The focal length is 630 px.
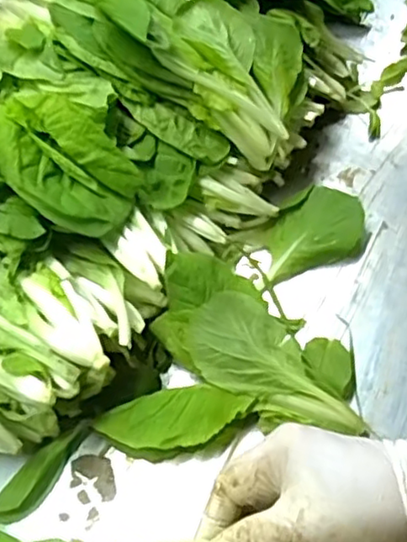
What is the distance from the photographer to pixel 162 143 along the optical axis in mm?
561

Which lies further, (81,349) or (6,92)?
(6,92)

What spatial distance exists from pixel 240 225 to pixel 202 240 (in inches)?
1.64

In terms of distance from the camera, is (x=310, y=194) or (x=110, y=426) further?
(x=310, y=194)

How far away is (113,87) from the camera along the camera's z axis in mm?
549

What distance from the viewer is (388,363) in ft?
1.721

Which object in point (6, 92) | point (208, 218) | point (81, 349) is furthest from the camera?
point (208, 218)

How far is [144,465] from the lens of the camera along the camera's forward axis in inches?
20.98

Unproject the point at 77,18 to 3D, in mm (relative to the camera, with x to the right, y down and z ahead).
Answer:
(-108, -217, 540)

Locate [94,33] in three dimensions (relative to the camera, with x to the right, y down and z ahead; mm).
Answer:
(-92, -202, 532)

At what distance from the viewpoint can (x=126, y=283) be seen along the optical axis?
0.539 meters

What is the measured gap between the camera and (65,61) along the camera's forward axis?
1.781ft

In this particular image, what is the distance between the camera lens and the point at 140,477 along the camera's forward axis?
1.740ft

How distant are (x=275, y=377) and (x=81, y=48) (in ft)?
1.040

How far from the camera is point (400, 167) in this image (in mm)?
611

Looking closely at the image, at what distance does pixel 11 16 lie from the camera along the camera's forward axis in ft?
1.980

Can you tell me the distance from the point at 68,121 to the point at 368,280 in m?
0.293

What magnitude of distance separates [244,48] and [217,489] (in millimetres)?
386

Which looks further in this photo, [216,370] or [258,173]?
[258,173]

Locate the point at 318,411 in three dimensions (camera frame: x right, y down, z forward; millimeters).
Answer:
(90, 108, 502)

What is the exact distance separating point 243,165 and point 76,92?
16.0 cm

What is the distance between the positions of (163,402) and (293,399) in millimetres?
102

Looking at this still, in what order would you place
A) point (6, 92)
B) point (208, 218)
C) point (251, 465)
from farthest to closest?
1. point (208, 218)
2. point (6, 92)
3. point (251, 465)
